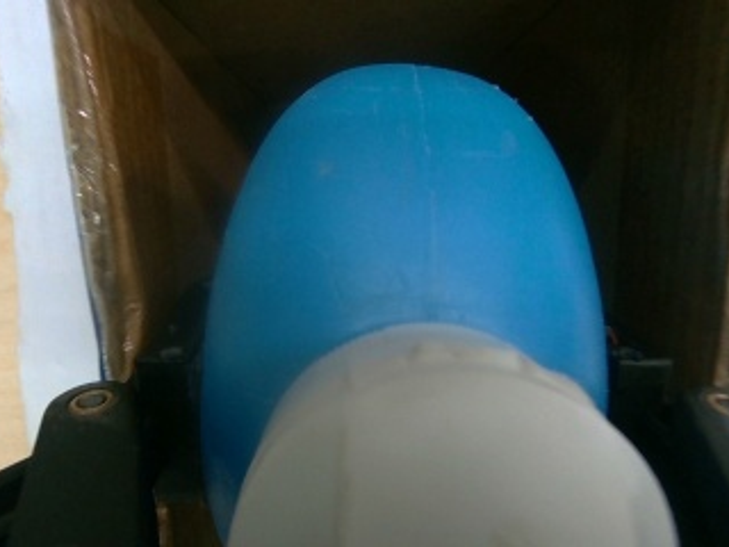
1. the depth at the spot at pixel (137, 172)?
Approximately 8 cm.
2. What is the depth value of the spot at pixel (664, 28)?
Approximately 9 cm.
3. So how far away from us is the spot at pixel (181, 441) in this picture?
Approximately 9 cm.
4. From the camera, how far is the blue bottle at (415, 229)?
Approximately 8 cm.
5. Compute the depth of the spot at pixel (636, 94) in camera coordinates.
Approximately 10 cm.
